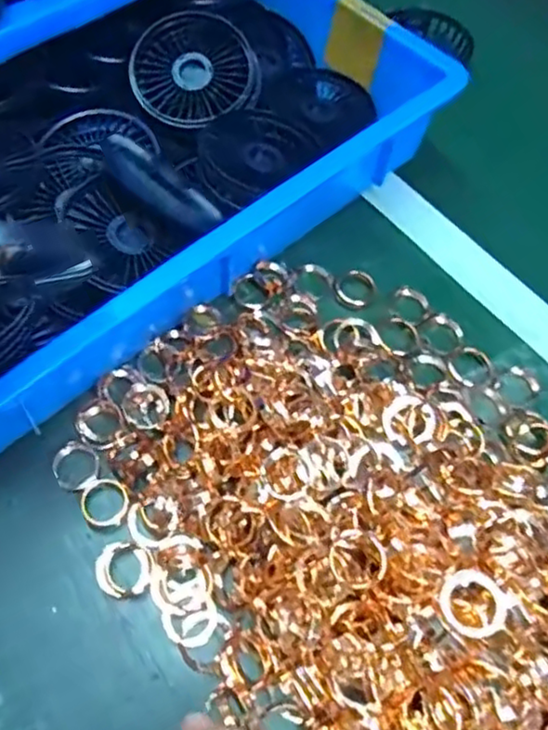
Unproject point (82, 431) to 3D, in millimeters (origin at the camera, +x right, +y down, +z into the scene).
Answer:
(-113, 39, 381)

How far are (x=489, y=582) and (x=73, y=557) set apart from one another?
0.703 feet

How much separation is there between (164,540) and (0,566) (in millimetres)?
91

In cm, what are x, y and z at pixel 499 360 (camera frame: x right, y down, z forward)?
(14.4, -0.4, 43.6)

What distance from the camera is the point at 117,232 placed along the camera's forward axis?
397 mm

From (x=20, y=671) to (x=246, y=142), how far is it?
34.4 cm

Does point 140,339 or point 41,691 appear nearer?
point 41,691

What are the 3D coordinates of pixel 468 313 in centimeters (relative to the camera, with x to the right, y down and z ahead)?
(13.0, -3.6, 45.2)

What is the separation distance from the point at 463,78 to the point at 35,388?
1.142 ft

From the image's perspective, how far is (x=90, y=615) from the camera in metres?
0.35

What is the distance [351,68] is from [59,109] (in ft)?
0.78

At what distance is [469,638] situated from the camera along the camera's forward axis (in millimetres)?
315

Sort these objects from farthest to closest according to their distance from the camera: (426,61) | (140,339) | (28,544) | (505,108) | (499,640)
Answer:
(505,108), (426,61), (140,339), (28,544), (499,640)

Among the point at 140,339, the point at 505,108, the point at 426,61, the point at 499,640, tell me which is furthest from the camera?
the point at 505,108

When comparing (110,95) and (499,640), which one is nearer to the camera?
(499,640)

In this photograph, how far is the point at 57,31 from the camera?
0.41m

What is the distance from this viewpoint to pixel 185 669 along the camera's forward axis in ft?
1.12

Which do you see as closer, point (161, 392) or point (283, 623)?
point (283, 623)

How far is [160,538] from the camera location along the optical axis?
365 millimetres

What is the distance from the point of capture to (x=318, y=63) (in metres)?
0.53

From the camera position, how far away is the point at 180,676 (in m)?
0.34

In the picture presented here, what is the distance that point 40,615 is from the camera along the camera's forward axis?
347 millimetres

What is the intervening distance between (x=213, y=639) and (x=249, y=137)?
1.029 ft
